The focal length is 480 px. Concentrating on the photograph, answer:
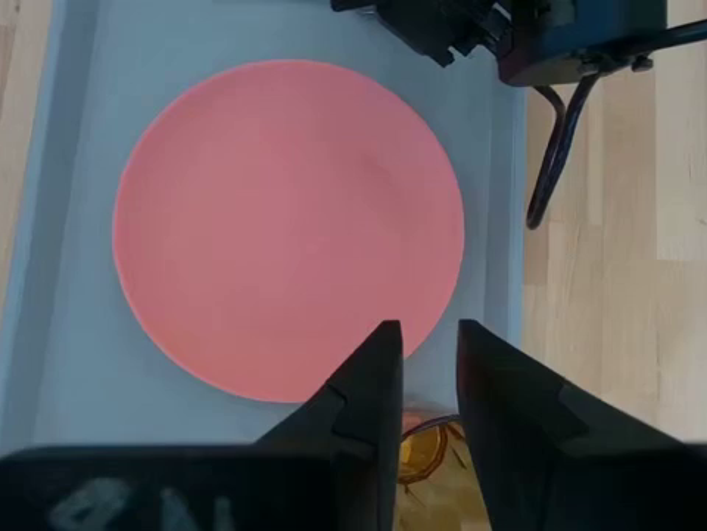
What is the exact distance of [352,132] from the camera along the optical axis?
1.180ft

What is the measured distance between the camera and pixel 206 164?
34.9 centimetres

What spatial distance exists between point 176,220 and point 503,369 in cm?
30.6

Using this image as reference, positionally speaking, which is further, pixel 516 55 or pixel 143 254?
pixel 143 254

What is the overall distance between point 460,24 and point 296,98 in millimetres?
146

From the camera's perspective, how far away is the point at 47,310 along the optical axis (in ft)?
1.110

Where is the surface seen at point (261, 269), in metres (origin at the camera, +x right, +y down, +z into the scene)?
(-0.065, 0.003, 0.345)

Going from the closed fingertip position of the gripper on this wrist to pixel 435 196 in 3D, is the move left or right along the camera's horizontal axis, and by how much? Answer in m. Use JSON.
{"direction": "right", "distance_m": 0.045}

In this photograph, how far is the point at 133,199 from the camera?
1.109ft

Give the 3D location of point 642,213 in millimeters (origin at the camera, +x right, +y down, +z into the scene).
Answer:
(239, -43, 380)

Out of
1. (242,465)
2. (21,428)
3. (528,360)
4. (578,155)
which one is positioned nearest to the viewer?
(242,465)

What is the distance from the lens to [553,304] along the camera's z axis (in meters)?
0.366

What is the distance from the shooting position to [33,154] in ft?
1.098

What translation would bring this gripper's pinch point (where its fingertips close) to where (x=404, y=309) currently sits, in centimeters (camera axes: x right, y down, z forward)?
(2.1, 1.3, 23.5)

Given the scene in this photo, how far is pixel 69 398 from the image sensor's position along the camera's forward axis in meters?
0.336

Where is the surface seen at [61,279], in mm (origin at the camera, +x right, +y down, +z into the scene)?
(-205, 10, 344)

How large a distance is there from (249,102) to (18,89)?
0.171 meters

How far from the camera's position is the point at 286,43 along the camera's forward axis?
376mm

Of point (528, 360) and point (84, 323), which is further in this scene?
point (84, 323)

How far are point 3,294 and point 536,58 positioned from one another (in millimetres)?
370

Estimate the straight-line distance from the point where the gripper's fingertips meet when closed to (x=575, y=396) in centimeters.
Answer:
4.3

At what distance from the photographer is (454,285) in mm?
343

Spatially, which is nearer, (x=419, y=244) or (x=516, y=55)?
(x=516, y=55)

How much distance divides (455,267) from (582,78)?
157 mm

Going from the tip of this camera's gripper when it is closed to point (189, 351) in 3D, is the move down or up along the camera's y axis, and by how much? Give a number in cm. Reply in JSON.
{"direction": "down", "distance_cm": 4.0}

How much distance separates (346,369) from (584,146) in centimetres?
37.7

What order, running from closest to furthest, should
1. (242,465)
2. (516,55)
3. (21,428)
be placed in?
1. (242,465)
2. (516,55)
3. (21,428)
